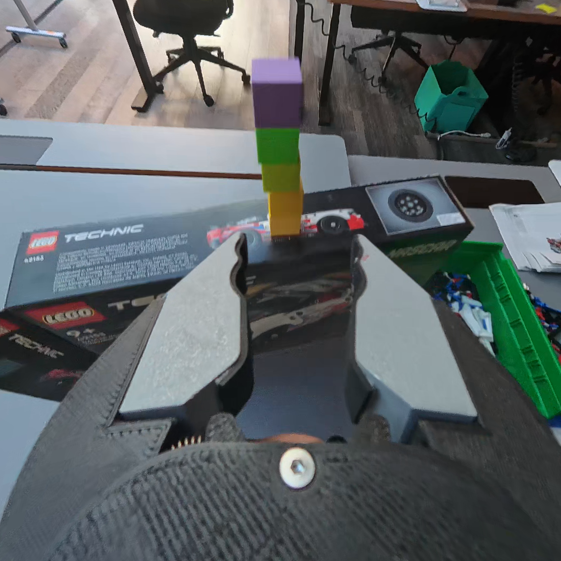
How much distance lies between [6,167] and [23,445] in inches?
23.17

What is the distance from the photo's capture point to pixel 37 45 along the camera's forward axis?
2.338 metres

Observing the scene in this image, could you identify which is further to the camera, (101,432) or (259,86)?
(259,86)

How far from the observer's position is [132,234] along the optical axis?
0.250 m

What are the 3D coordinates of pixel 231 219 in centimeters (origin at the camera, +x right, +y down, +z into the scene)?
(-4.1, -5.5, 25.7)

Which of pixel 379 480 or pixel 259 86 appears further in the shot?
pixel 259 86

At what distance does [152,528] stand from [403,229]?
0.841 feet

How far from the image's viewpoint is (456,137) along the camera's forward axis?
6.140 feet

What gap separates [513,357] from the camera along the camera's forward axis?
49.2 cm

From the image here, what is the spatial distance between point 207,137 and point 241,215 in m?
0.567

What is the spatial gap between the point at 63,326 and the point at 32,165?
0.613m

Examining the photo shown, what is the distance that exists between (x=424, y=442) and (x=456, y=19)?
80.02 inches

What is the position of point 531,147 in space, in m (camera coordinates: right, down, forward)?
(1.737, -0.927, 1.842)

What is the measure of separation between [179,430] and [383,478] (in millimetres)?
42

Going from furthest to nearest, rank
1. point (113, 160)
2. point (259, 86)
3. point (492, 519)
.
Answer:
point (113, 160) > point (259, 86) > point (492, 519)

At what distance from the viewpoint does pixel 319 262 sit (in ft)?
0.843

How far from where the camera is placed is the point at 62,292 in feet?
0.738

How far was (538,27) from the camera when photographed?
1.338 m

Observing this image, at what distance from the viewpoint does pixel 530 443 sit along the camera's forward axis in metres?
0.056

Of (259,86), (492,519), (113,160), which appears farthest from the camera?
(113,160)

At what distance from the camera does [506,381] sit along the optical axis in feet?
0.216

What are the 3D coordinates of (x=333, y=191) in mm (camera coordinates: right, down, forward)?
(52, -87, 273)
